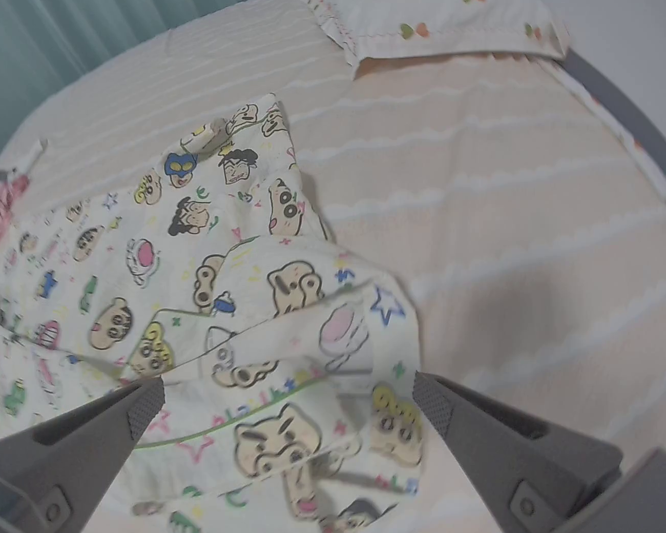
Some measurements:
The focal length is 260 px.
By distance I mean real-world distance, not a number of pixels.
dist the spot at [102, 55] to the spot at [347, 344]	1.758 meters
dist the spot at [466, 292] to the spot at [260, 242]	0.157 meters
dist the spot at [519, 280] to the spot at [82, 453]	0.254 meters
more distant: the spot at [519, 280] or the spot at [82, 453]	The spot at [519, 280]
